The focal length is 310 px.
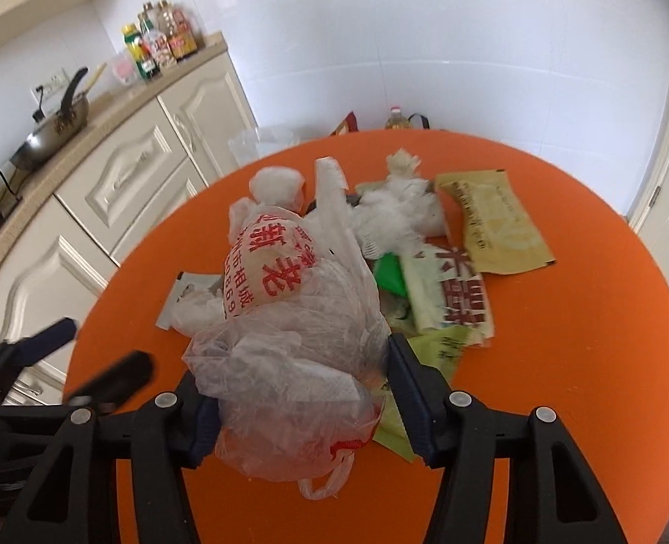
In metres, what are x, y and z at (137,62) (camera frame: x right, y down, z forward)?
(-0.700, -0.762, 0.748)

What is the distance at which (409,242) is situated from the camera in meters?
0.197

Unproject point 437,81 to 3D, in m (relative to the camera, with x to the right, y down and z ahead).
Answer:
(0.367, -0.641, 0.862)

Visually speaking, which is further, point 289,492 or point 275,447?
point 289,492

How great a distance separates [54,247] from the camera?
46.1 cm

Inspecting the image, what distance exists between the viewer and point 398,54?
81.8cm

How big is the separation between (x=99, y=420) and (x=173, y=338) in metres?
0.169

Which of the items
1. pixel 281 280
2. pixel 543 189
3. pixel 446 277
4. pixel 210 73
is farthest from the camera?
pixel 210 73

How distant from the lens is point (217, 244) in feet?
0.904

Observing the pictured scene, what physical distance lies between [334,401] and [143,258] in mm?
297

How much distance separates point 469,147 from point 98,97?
140.2cm

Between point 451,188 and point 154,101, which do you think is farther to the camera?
point 154,101

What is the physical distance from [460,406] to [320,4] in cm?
110.2

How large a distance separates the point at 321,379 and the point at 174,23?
1209 millimetres

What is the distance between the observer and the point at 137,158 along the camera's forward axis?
651mm

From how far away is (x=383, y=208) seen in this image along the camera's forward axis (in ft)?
0.648

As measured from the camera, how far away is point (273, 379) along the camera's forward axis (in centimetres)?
8.2

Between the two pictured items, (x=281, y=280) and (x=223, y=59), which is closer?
(x=281, y=280)

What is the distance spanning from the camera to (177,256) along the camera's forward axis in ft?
0.910

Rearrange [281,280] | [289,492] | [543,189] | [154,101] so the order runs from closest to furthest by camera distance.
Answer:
1. [281,280]
2. [289,492]
3. [543,189]
4. [154,101]

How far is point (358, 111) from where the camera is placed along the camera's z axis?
1034 millimetres

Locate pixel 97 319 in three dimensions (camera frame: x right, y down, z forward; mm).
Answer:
(-245, 53, 248)

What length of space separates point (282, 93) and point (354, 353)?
118.5 centimetres
